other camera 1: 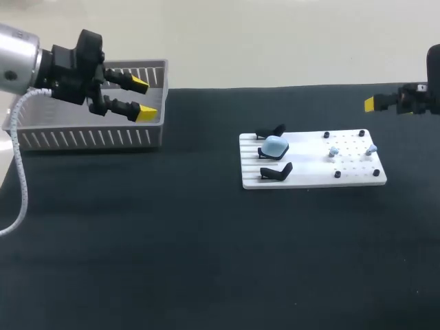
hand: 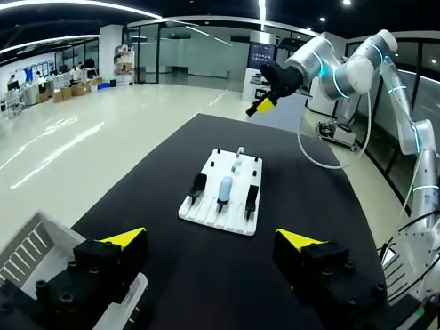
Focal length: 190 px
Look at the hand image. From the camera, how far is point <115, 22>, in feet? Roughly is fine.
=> 12ft
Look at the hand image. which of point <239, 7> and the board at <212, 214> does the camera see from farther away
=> Point <239, 7>
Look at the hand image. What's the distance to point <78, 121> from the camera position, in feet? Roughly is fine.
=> 9ft
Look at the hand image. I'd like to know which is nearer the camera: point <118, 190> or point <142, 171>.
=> Point <118, 190>
